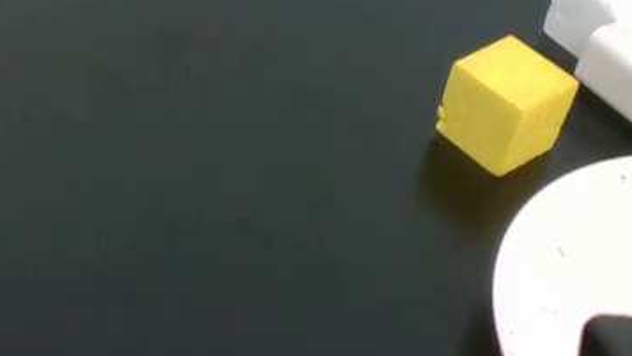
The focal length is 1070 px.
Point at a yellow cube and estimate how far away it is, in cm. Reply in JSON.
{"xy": [507, 100], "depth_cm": 41.9}
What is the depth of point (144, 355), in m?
0.346
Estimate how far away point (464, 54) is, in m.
0.501
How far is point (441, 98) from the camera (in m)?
0.471
